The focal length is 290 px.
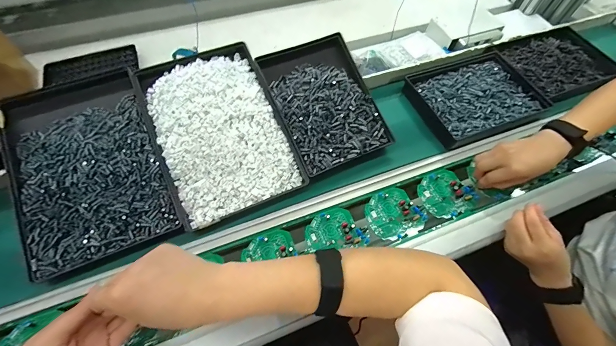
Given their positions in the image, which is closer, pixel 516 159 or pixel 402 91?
pixel 516 159

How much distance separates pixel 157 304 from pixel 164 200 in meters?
0.194

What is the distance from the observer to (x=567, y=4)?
1.014 meters

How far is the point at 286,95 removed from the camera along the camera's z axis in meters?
0.500

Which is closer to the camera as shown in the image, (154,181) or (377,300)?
(377,300)

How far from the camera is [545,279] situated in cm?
43.0

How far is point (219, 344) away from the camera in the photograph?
1.224 feet

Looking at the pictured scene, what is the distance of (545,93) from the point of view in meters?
0.577

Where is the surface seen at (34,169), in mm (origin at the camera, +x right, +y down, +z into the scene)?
(-397, -6, 421)

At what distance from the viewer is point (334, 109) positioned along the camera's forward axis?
1.638ft

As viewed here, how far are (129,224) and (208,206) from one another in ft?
0.348

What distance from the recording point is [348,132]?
1.607 feet

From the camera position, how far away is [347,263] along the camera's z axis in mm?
296

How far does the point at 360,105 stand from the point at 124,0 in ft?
2.778

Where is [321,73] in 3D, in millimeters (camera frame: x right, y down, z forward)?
(25, -177, 518)

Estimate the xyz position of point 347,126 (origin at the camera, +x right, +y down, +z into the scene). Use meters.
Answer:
(0.068, -0.079, 0.496)

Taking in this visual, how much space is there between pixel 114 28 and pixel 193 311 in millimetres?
941

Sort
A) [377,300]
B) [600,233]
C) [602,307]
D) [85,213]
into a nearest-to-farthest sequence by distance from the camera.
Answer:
1. [377,300]
2. [85,213]
3. [602,307]
4. [600,233]

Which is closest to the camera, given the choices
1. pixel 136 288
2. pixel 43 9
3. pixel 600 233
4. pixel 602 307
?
pixel 136 288

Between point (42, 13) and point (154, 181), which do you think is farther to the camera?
point (42, 13)

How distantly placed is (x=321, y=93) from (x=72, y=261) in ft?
1.441

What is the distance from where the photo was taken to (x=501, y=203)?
483 mm

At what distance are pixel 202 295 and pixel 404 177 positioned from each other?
371 millimetres
